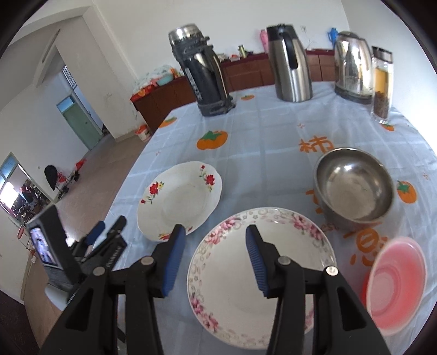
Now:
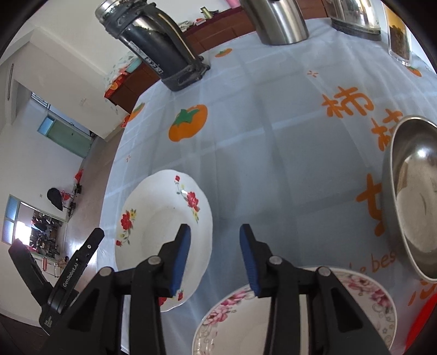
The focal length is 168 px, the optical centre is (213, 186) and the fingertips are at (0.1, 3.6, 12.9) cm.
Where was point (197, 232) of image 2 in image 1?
[209, 197]
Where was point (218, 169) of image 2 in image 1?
[227, 169]
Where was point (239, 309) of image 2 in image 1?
[228, 238]
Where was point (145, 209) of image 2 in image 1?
[171, 183]
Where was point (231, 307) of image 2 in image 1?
[224, 232]
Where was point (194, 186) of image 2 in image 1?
[214, 171]
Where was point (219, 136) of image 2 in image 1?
[232, 152]
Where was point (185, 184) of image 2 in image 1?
[207, 171]
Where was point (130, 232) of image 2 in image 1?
[155, 196]
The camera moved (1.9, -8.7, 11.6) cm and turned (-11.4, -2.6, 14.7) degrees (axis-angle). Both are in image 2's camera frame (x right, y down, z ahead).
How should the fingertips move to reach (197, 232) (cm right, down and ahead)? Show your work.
Match in image 1: (209, 197)
Lens distortion: small
Without the rotation = (209, 197) rotated by (11.4, 2.6, -14.7) degrees = (215, 163)
Disparity in y = 163 - 232 = -69 px
Pixels from centre = 163 - 186 = -23 px
Depth = (focal length * move down - pixels from centre * move ahead) / disparity = (168 * (-8.7) - (-23) * 11.6) / (-69) = (-1461.6 - (-266.8)) / (-69) = -1194.8 / (-69) = 17.3 cm
Right of the camera = (x - centre x) * depth / focal length = (197 - 213) * 17.3 / 168 = -1.6 cm
Down from the camera = (y - centre y) * depth / focal length = (232 - 186) * 17.3 / 168 = 4.7 cm
From the fingertips = (right, down, depth) - fingertips = (-1.6, 4.7, 17.3) - (0.1, 3.6, 12.9) = (-1.7, 1.1, 4.4) cm
Would closing now pinch that exact spot? no
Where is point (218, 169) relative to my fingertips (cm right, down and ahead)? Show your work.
Match in image 1: (227, 169)
Lens distortion: small
Without the rotation = (227, 169) rotated by (11.4, 2.6, -14.7) degrees = (226, 130)
Disparity in y = 130 - 169 = -39 px
Pixels from centre = 130 - 186 = -56 px
Depth = (focal length * move down - pixels from centre * move ahead) / disparity = (168 * (-8.7) - (-56) * 11.6) / (-39) = (-1461.6 - (-649.6)) / (-39) = -812 / (-39) = 20.8 cm
Right of the camera = (x - centre x) * depth / focal length = (218 - 213) * 20.8 / 168 = 0.6 cm
Down from the camera = (y - centre y) * depth / focal length = (169 - 186) * 20.8 / 168 = -2.1 cm
From the fingertips = (right, down, depth) - fingertips = (0.6, -2.1, 20.8) - (0.1, 3.6, 12.9) = (0.5, -5.7, 7.9) cm
Would closing now pinch that exact spot? no
